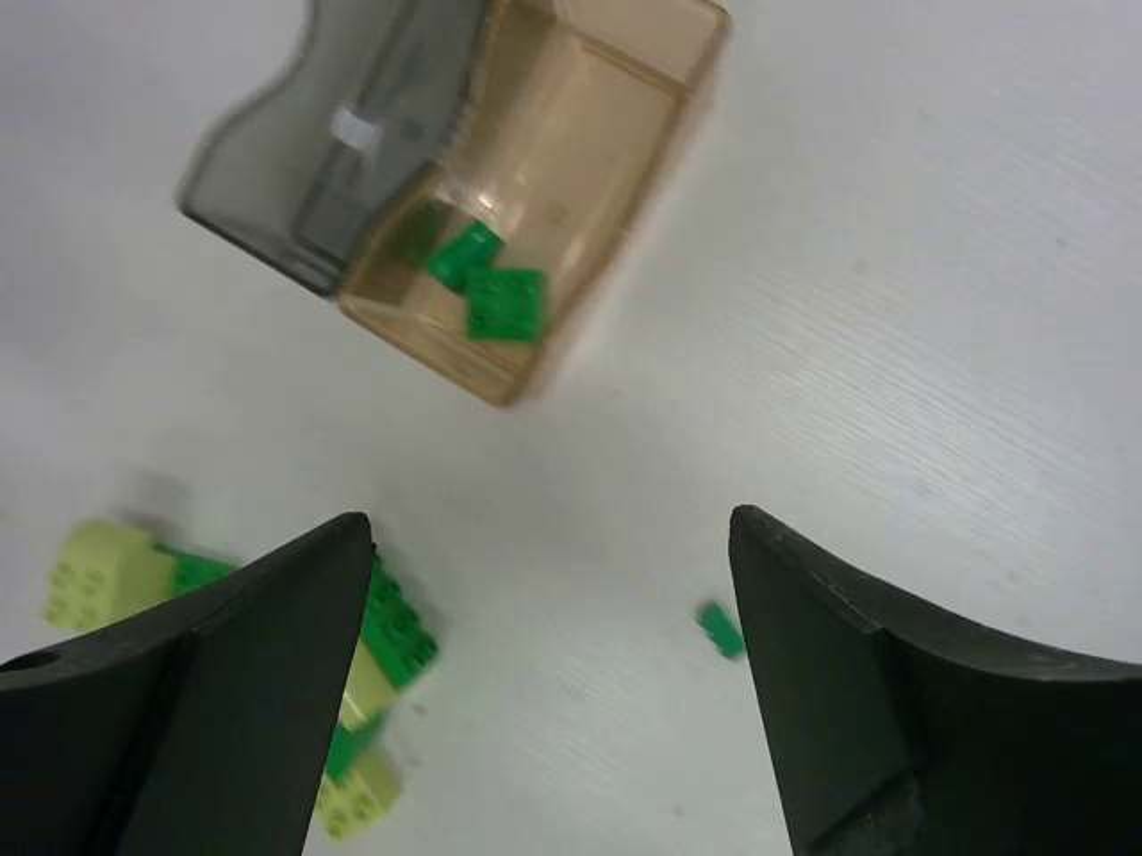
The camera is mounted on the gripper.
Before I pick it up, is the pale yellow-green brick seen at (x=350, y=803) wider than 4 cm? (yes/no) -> no
